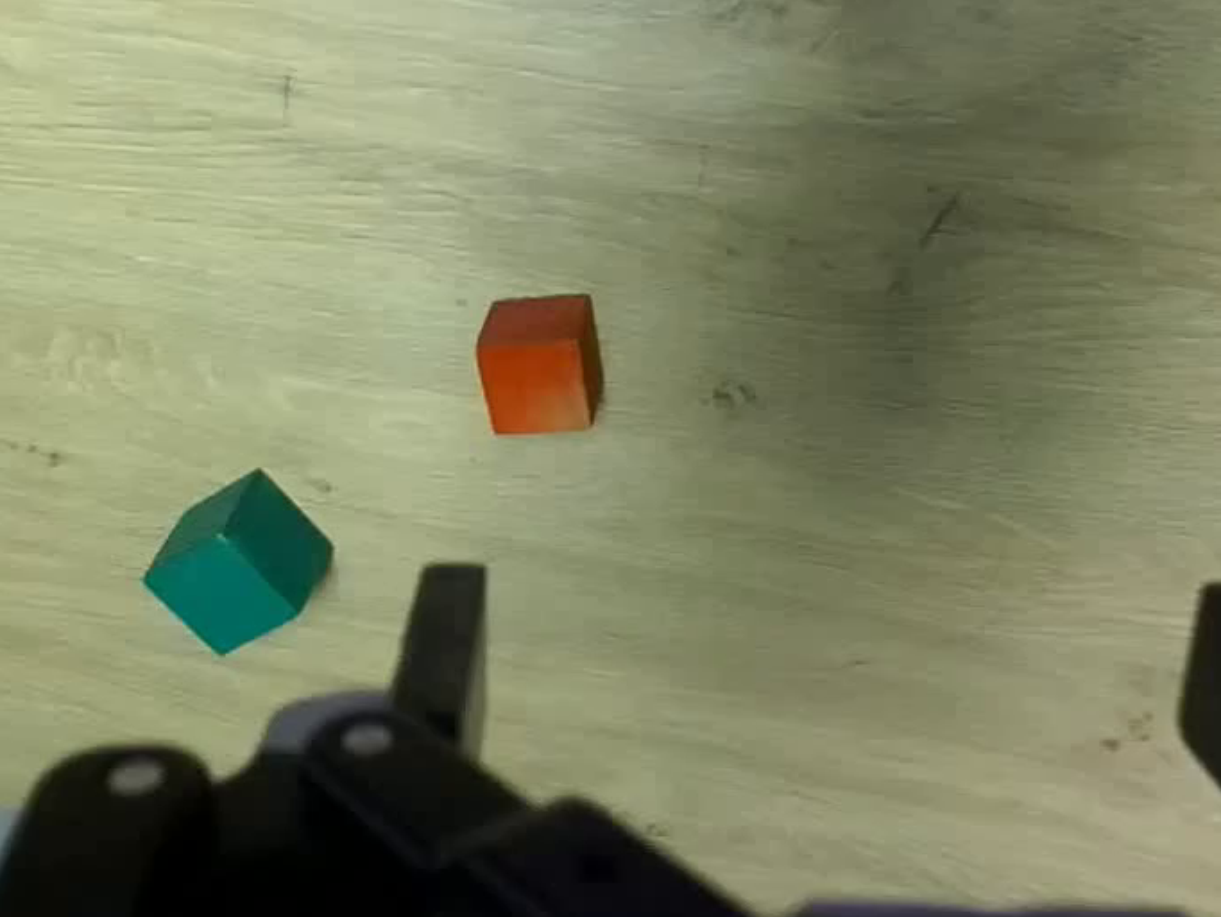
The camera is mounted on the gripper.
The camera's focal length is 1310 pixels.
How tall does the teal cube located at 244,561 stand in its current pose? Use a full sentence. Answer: As it sits, the teal cube located at 244,561 is 4.1 centimetres tall.
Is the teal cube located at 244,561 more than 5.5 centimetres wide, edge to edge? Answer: yes
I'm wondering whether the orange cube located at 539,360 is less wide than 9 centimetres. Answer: yes
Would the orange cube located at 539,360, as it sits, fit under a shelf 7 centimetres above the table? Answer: yes
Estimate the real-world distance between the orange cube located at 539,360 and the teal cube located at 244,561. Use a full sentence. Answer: The direct distance between the orange cube located at 539,360 and the teal cube located at 244,561 works out to 16.3 centimetres.
